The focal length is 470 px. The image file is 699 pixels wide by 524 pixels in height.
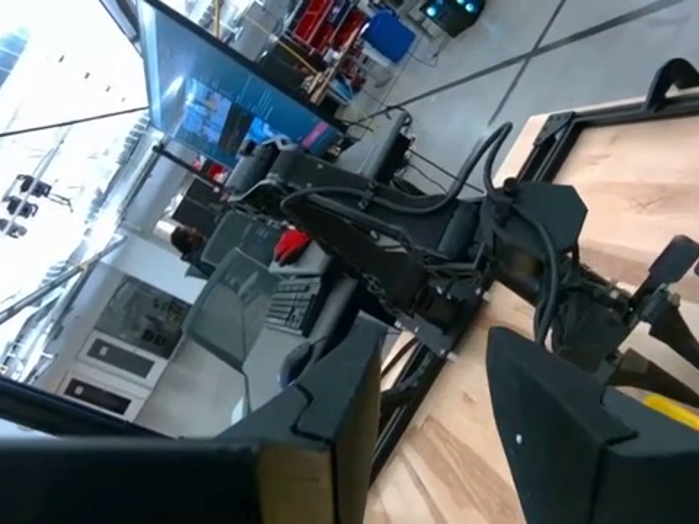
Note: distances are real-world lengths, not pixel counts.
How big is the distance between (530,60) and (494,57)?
24.17 inches

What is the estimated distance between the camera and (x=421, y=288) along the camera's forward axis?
700 mm

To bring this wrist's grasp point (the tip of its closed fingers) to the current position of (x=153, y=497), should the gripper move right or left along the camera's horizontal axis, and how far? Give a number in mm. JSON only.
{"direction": "left", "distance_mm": 35}

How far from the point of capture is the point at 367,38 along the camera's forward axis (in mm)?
4860

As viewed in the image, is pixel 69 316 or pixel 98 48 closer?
pixel 98 48

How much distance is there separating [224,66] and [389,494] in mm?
791

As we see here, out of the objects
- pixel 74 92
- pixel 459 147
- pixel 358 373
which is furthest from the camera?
pixel 74 92

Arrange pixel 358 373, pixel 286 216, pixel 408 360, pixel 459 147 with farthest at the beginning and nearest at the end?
pixel 459 147 → pixel 408 360 → pixel 286 216 → pixel 358 373

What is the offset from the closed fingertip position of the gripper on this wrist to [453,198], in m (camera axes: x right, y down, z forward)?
(0.082, -0.081, 0.346)

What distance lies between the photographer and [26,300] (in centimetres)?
390.9

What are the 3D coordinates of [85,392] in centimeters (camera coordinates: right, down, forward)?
(-234.1, 116.2, 440.0)

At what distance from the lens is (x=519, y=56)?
128.33 inches

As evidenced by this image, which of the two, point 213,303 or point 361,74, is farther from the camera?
point 361,74

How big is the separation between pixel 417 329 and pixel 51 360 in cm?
440.0

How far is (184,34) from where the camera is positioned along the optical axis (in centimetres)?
85.9

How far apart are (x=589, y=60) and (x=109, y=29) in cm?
341.9

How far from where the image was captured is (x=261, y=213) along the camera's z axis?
1.870 ft

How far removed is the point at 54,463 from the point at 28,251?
179.27 inches

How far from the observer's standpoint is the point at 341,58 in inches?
187.56

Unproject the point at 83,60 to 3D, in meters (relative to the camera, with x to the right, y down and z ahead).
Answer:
(-1.958, -1.495, 3.668)

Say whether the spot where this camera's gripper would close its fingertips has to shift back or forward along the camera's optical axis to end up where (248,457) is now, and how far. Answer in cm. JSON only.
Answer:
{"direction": "back", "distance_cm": 7.2}

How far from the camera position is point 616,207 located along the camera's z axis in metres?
0.578

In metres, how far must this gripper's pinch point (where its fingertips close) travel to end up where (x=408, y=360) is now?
0.695

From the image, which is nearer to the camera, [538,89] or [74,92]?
[538,89]

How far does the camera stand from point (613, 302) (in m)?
0.347

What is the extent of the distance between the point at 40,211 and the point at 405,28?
3.835 meters

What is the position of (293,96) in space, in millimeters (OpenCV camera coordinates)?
(-105, -316, 916)
